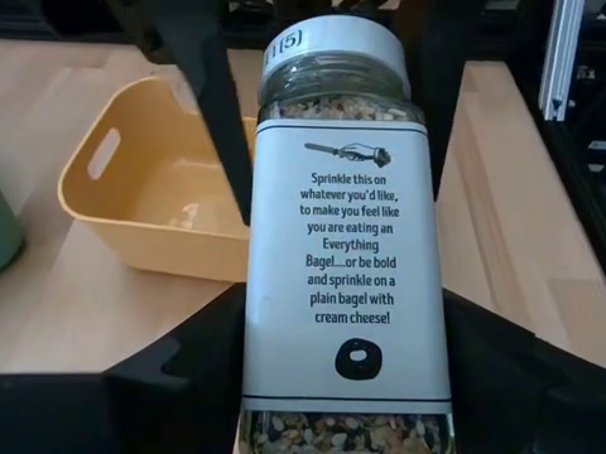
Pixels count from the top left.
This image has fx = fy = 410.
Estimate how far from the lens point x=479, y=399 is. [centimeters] about 7.7 cm
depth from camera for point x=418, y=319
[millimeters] about 86 mm
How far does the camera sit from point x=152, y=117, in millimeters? about 333 mm
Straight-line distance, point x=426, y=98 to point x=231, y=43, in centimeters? about 43.1 cm
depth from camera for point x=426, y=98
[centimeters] about 11.8 cm
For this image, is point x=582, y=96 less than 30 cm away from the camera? no
